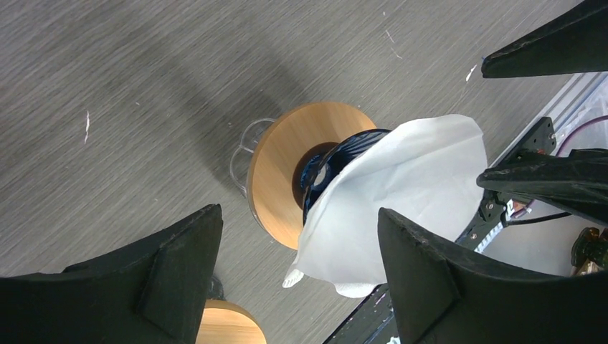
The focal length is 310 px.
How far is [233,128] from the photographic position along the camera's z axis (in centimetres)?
29.6

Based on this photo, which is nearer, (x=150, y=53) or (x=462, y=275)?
(x=462, y=275)

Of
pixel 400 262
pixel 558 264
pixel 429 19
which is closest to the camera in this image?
pixel 400 262

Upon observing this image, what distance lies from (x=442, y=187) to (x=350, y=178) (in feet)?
0.177

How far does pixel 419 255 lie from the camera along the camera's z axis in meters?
0.096

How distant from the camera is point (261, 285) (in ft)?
1.156

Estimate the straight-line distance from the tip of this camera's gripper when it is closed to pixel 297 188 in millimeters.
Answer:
83

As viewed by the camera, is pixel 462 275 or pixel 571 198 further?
pixel 571 198

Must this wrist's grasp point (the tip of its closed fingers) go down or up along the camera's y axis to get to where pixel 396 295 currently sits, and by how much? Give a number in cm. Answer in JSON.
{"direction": "down", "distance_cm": 2.9}

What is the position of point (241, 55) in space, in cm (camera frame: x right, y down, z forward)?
(-5.7, -10.9, 28.4)

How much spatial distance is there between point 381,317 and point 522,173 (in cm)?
38.6

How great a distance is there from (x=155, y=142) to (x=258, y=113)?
0.097m

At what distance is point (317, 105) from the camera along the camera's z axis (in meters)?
0.224

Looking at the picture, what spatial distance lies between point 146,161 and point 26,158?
3.22 inches

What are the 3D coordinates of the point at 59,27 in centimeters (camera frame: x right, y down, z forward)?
(-17.8, -10.7, 22.3)

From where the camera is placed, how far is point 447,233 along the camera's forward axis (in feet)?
0.541

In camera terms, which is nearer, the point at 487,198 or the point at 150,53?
the point at 150,53

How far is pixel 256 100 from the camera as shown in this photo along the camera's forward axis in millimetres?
300

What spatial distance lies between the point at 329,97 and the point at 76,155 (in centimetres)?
23.7

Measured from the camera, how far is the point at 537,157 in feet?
1.624

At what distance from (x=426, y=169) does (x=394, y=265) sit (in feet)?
0.206

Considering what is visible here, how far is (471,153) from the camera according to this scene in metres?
0.164

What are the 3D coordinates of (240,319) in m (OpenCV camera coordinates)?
(-0.049, 0.113, 0.239)

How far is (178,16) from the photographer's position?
25.4 centimetres

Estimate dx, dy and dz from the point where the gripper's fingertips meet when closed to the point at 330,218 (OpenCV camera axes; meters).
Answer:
(0.016, 0.004, 0.000)

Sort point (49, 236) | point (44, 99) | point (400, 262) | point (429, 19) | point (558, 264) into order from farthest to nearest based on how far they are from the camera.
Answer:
point (558, 264)
point (429, 19)
point (49, 236)
point (44, 99)
point (400, 262)

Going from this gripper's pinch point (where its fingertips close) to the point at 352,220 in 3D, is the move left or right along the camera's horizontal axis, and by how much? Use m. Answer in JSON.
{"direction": "right", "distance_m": 0.027}
